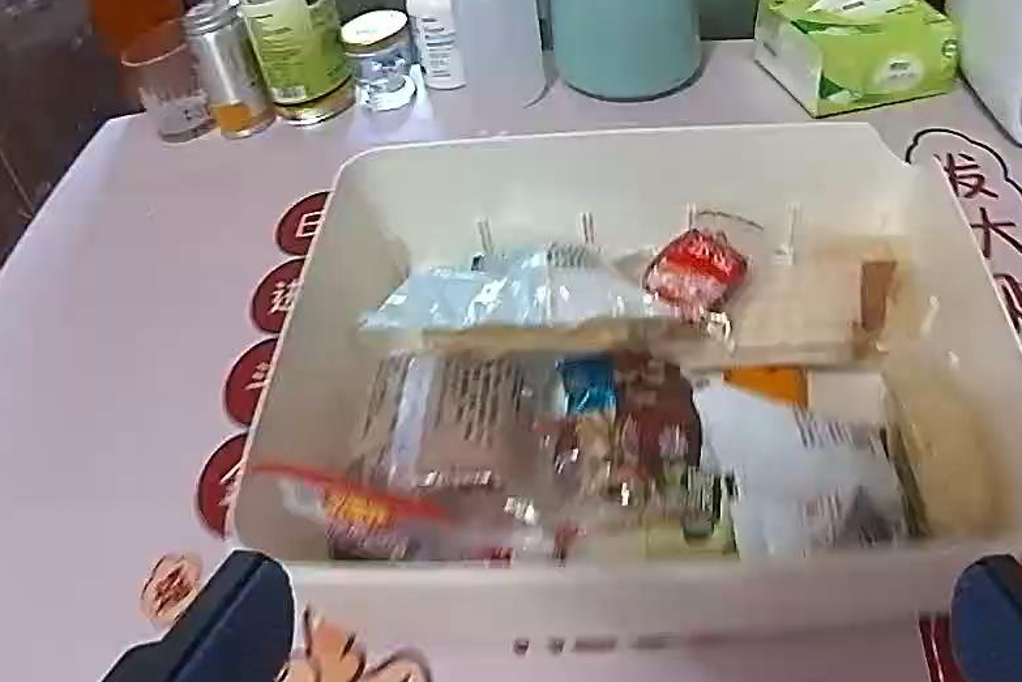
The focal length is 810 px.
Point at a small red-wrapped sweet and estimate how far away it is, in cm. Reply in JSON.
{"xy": [693, 268], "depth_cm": 39.1}
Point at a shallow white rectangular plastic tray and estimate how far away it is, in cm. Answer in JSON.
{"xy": [991, 366], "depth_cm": 32.5}
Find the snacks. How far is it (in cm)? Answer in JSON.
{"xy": [619, 418], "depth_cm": 35.0}
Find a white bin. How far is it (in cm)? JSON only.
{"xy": [658, 608], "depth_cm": 28.5}
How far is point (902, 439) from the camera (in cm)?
32.3
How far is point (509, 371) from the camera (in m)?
0.363
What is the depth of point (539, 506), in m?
0.330
